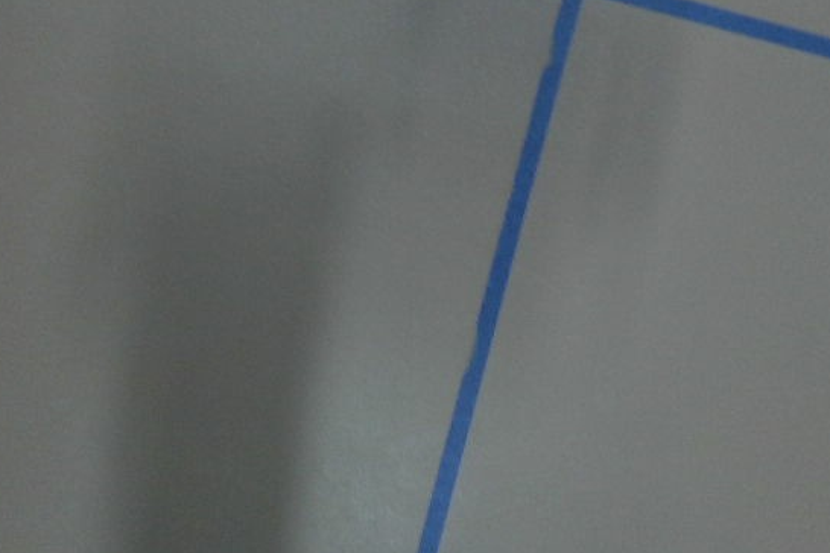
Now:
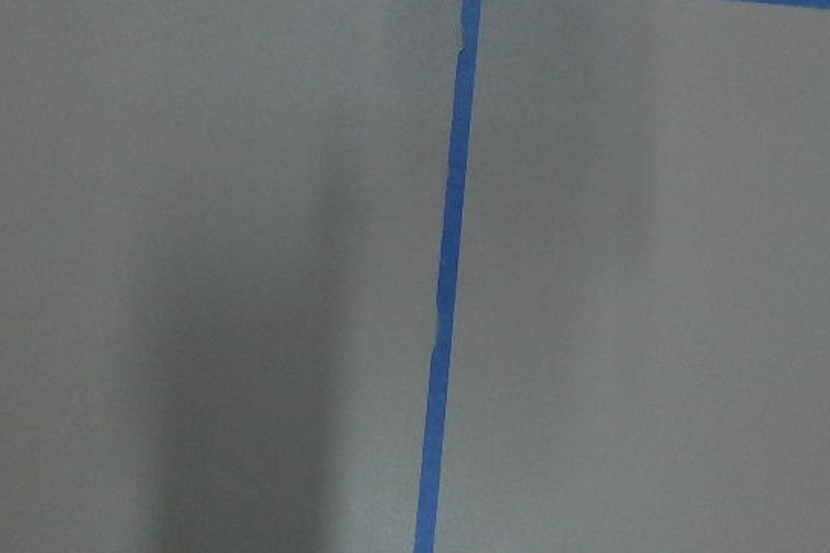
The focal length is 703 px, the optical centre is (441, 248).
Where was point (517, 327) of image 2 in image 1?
[557, 362]
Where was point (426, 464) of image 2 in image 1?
[443, 484]
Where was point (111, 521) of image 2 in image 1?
[115, 497]
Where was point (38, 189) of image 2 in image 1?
[78, 142]
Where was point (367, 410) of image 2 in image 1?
[392, 423]
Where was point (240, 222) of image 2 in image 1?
[290, 211]
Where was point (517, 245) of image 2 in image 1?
[571, 279]
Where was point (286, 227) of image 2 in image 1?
[337, 224]
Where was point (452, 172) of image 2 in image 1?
[517, 194]
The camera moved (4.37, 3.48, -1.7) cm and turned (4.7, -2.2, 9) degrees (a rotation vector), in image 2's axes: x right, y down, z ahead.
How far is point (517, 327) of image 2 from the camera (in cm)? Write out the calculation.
In image 1: (557, 362)
Lens distortion: small
With the camera's turn undone = (557, 362) rotated by (-4.7, 2.2, -9) degrees = (608, 401)
Disparity in x = 608 - 517 = 91 px
Pixels from centre = 608 - 441 = 167 px
Depth = (focal length * move right - pixels from centre * move ahead) / disparity = (703 * 4.37 - 167 * (-1.7)) / 91 = (3072.11 - (-283.9)) / 91 = 3356.01 / 91 = 36.9 cm
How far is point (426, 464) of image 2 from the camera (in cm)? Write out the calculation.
In image 1: (443, 484)
Lens distortion: small
With the camera's turn undone = (443, 484) rotated by (-4.7, 2.2, -9) degrees = (513, 545)
Disparity in x = 513 - 426 = 87 px
Pixels from centre = 513 - 441 = 72 px
Depth = (focal length * move right - pixels from centre * move ahead) / disparity = (703 * 4.37 - 72 * (-1.7)) / 87 = (3072.11 - (-122.4)) / 87 = 3194.51 / 87 = 36.7 cm
